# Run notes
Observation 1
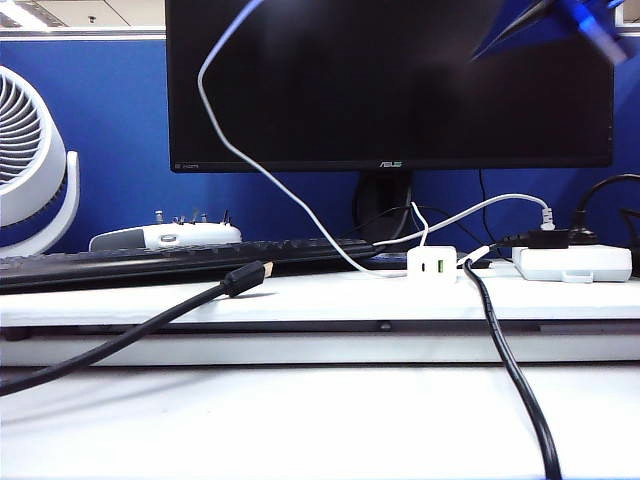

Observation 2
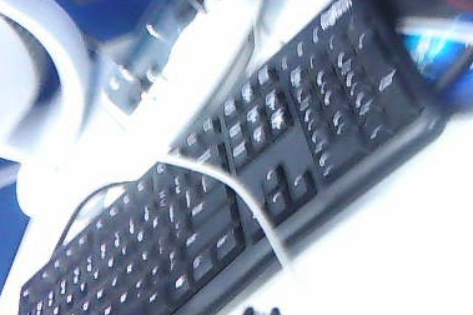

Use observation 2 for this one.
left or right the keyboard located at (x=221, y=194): Left.
